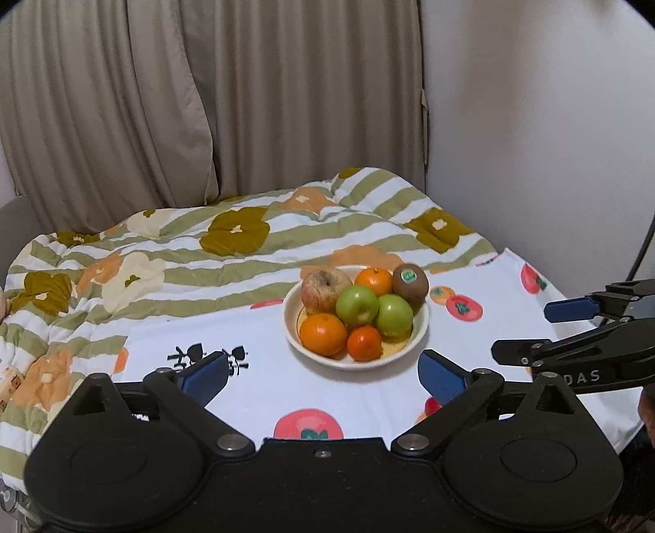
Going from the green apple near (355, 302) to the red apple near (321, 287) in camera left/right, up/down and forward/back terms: 4.0 centimeters to the left, 1.8 centimeters up and 4.0 centimeters forward.
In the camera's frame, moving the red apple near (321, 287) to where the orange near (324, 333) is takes 0.3 centimeters to the right, 5.4 centimeters down and 4.3 centimeters back.
